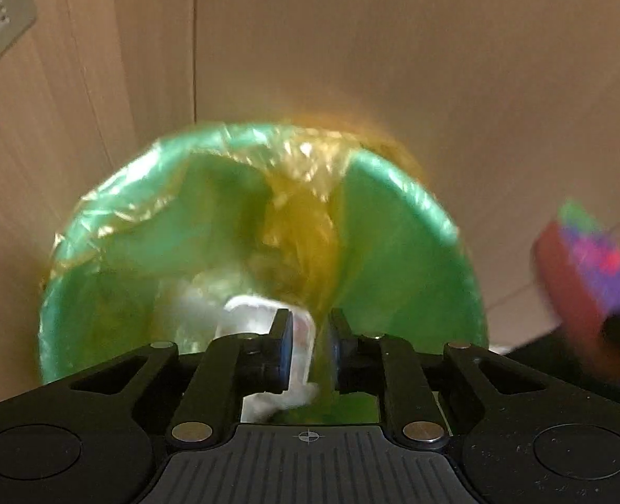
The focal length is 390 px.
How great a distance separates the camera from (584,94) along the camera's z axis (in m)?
0.17

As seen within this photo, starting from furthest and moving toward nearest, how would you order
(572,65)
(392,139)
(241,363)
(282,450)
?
1. (392,139)
2. (572,65)
3. (241,363)
4. (282,450)

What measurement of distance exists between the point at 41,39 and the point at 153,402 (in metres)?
0.20

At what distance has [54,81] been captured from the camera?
179 mm

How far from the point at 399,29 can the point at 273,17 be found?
62 mm

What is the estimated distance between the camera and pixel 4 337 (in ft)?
0.67

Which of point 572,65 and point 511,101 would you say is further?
point 511,101

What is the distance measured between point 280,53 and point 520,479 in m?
0.20

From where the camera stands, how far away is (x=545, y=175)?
230 mm

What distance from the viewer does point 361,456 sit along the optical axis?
0.06m

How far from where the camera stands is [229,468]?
54 mm

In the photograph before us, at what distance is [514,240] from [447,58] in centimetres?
17.9

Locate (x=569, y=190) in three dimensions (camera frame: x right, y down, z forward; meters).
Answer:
(0.189, -0.041, 0.237)

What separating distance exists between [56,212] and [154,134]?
93 millimetres

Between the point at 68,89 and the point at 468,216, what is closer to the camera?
the point at 68,89

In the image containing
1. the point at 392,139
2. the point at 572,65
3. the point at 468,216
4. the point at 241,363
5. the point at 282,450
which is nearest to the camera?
the point at 282,450

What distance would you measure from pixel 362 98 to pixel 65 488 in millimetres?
213

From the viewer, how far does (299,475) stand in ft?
0.18

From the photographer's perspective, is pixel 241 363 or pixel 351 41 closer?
pixel 241 363

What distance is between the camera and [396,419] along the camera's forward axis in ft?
0.22

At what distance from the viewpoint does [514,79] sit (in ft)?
0.58

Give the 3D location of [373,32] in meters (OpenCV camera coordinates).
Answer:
(0.032, -0.107, 0.168)

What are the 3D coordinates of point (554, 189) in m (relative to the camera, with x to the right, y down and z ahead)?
(0.175, -0.041, 0.239)
